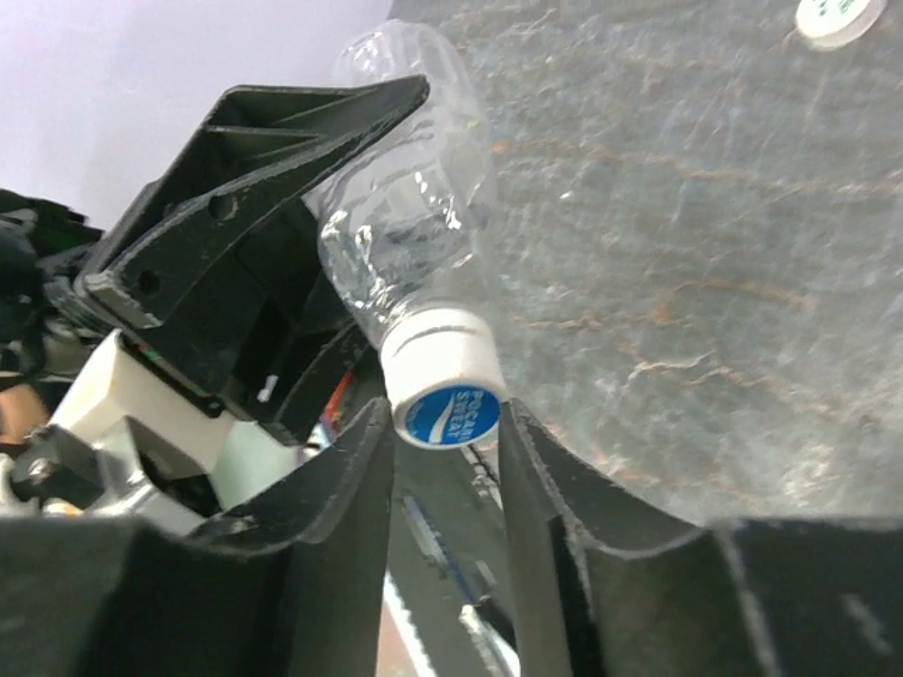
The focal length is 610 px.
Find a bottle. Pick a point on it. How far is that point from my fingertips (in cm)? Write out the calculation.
Where the fingertips would meet: at (446, 409), depth ≈ 15.0 cm
Bottle: at (404, 205), depth ≈ 17.2 cm
Forward = object depth - fingertip depth = 17.2 - 15.0 = 2.2 cm
Right of the fingertips ≈ -1.2 cm
Down from the fingertips ≈ -5.5 cm
Straight-line distance = √(forward² + right² + down²) = √(2.2² + (-1.2)² + (-5.5)²) = 6.0 cm
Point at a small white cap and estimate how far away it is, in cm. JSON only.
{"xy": [835, 27], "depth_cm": 25.5}
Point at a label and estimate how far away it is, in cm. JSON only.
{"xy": [453, 415], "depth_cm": 15.0}
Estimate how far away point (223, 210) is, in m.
0.193
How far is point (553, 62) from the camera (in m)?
0.402
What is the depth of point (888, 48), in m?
0.242
